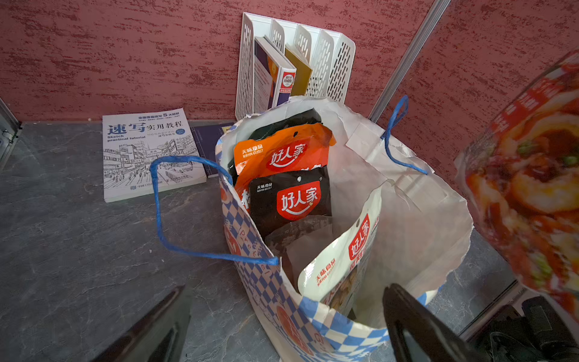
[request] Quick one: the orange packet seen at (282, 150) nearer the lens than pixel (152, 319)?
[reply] No
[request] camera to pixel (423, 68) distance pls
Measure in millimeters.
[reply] 780 millimeters from the camera.
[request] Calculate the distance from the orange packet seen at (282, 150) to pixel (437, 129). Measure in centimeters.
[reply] Estimated: 75.7 centimeters.
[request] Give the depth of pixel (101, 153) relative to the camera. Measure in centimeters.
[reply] Its depth is about 46.1 centimeters.
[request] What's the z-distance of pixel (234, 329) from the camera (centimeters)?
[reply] The camera is 32.2 centimeters from pixel (234, 329).
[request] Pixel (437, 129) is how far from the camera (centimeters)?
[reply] Around 76.5 centimeters.
